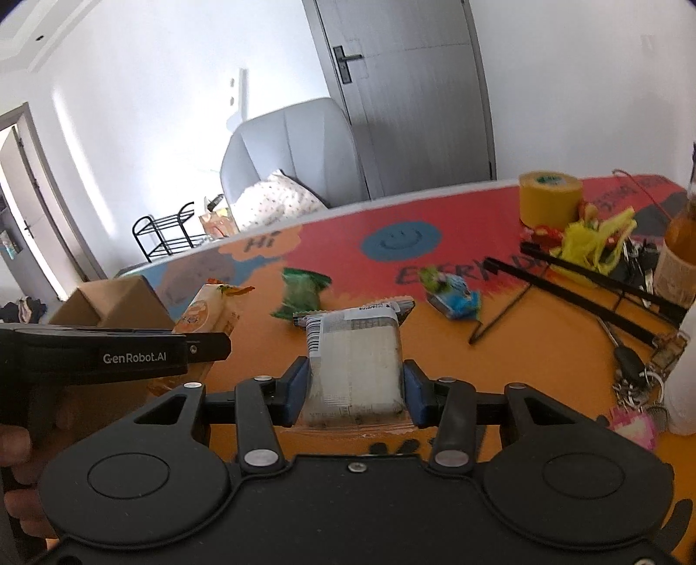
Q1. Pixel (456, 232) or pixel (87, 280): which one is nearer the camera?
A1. pixel (456, 232)

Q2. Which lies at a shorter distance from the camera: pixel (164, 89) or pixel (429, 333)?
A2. pixel (429, 333)

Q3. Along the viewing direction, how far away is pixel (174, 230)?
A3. 2.18 m

